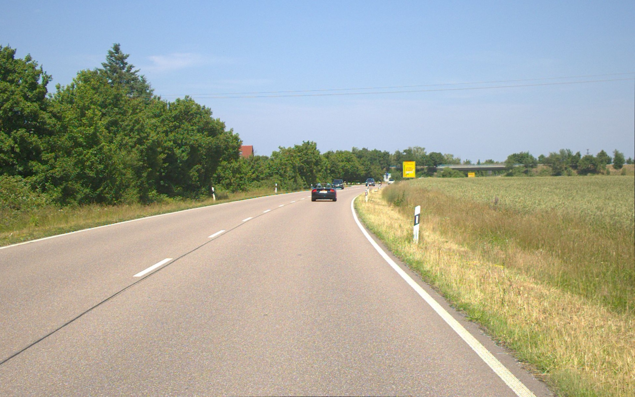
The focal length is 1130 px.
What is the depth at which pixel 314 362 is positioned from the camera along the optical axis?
9452 mm

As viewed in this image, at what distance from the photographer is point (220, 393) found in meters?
8.12

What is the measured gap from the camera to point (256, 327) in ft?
38.0

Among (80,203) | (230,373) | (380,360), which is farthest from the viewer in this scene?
(80,203)

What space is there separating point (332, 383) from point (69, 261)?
497 inches

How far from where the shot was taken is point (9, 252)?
22.5 m

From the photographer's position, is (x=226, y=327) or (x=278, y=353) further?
(x=226, y=327)

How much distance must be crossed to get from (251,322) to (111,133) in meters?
45.5

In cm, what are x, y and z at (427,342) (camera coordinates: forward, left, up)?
(1061, -105, -138)

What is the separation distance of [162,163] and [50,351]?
58.4 meters

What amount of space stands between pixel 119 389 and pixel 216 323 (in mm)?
3773

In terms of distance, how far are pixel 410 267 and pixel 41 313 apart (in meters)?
8.21

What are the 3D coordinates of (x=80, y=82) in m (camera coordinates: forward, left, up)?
(57.84, 11.99, 5.70)

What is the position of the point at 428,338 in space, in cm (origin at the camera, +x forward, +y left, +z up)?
(1095, -109, -138)

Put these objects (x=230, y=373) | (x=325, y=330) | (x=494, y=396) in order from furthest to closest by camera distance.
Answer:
(x=325, y=330) → (x=230, y=373) → (x=494, y=396)

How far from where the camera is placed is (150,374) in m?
8.78

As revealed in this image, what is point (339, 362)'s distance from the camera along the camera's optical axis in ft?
31.1

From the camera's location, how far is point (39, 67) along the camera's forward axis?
155 ft

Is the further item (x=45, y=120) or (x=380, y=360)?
(x=45, y=120)

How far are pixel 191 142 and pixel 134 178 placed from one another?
1604 cm

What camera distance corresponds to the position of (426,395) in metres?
8.11

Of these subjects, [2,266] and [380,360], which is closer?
[380,360]

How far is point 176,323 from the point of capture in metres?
11.8
